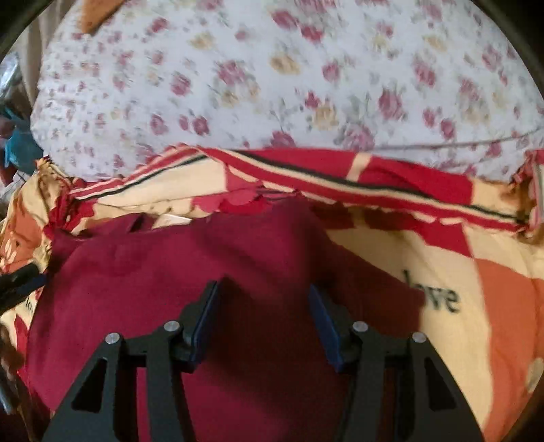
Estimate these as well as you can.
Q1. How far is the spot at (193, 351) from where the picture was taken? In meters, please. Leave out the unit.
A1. 0.07

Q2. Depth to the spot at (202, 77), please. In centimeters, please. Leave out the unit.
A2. 17

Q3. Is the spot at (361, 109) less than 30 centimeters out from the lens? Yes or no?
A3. Yes

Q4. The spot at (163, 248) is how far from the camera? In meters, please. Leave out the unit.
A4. 0.15

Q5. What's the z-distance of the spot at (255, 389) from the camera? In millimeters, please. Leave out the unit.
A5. 80

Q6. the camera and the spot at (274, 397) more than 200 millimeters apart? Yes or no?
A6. No

